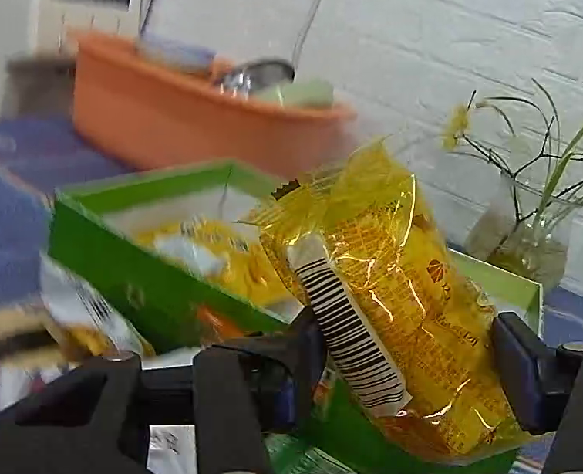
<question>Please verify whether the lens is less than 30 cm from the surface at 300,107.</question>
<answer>No</answer>
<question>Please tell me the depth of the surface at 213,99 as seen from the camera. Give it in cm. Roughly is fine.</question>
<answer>The depth is 52 cm.</answer>
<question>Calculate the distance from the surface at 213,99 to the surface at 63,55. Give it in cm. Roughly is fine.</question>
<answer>Around 37 cm.</answer>
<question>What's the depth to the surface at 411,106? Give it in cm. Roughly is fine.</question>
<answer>Roughly 70 cm from the viewpoint.</answer>
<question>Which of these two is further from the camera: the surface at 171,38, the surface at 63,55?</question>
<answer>The surface at 171,38 sits farther back.</answer>
